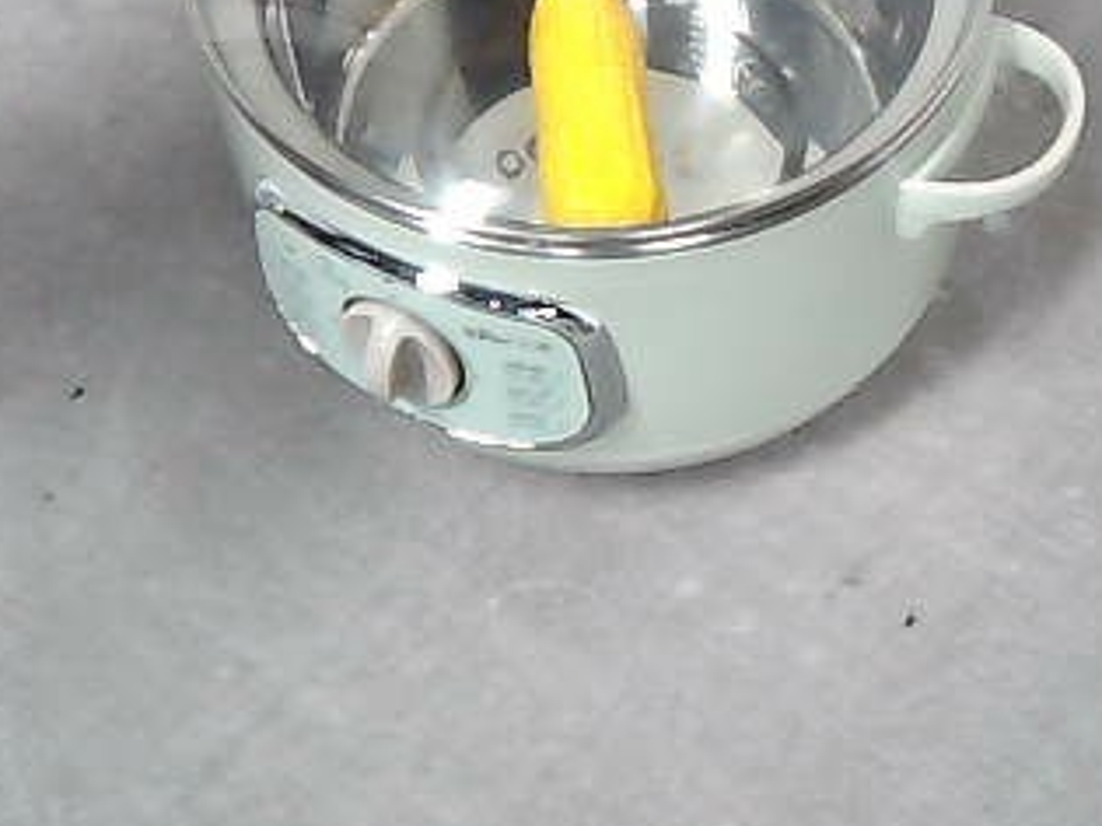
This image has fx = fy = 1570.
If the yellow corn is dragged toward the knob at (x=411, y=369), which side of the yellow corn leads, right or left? Left
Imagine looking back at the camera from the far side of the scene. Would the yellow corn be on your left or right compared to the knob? Left
